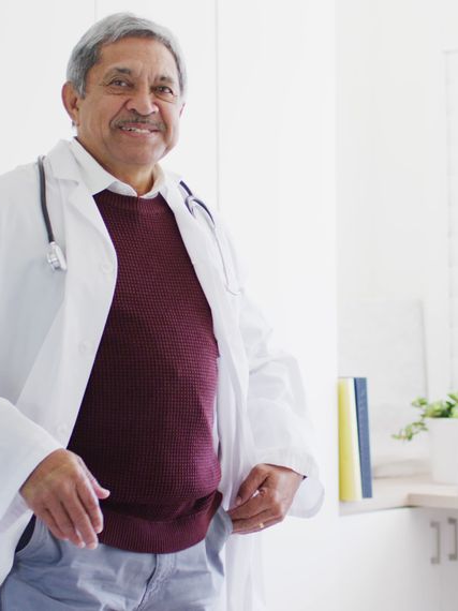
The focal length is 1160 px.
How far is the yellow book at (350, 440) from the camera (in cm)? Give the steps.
Endpoints: (345, 377), (350, 502)
True span: about 30.2 cm
Apparent span = sqrt((350 - 345)^2 + (502 - 377)^2) = 125 px
Distance from the camera = focal length * true span / apparent span = 1160 * 30.2 / 125 = 280.3 cm
